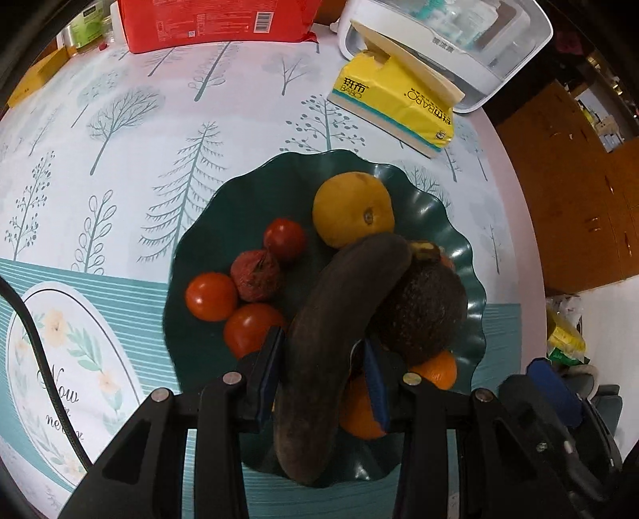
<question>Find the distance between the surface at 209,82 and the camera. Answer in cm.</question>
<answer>19 cm</answer>
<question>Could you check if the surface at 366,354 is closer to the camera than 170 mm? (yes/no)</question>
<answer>Yes</answer>
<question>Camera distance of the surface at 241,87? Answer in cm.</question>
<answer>19 cm</answer>
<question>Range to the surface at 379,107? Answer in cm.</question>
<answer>20 cm</answer>
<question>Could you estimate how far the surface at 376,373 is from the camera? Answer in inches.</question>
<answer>3 in</answer>
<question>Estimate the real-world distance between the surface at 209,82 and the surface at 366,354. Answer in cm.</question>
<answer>29 cm</answer>
